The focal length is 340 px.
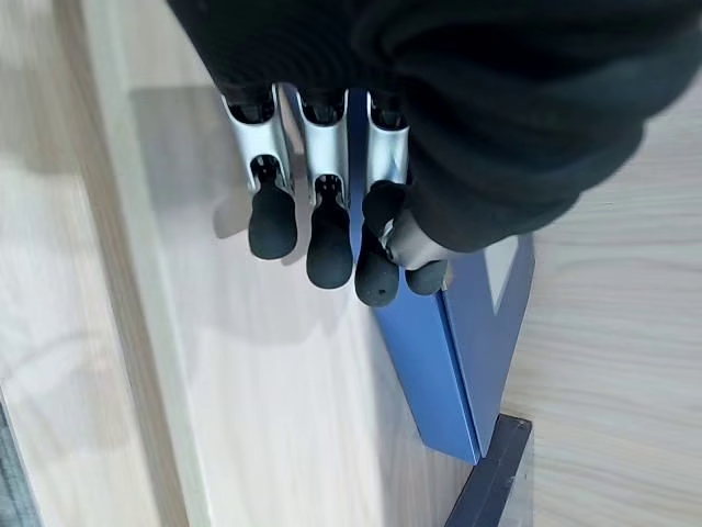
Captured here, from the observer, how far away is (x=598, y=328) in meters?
0.341

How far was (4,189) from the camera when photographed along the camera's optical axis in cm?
9.2

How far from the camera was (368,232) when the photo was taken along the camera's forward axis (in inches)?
4.66

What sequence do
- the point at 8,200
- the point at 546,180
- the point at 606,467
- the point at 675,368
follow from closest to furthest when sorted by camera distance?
the point at 546,180, the point at 8,200, the point at 675,368, the point at 606,467

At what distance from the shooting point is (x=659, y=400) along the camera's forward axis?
0.325 m

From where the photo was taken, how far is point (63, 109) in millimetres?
98

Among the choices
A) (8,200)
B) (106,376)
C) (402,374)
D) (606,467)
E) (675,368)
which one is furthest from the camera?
(606,467)

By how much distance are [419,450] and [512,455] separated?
0.172m

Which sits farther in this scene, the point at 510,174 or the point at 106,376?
the point at 106,376

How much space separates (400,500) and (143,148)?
9.20 inches

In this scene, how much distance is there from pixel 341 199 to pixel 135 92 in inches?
2.64

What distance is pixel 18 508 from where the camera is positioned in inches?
3.85

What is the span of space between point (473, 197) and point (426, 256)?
30 mm

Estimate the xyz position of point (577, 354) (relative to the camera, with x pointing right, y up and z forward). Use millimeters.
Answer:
(227, -74, 355)

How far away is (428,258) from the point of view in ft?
0.325

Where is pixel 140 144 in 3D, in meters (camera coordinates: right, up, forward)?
(-0.063, 0.040, 0.100)

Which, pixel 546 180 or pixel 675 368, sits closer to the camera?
pixel 546 180

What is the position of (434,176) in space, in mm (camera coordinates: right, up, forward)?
(16, 22, 72)

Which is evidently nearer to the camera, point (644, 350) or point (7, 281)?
point (7, 281)

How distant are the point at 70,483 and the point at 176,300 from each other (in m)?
0.068

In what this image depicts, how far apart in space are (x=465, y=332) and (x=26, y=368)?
178 millimetres

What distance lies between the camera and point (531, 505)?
0.399 metres

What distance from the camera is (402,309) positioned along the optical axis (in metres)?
0.173
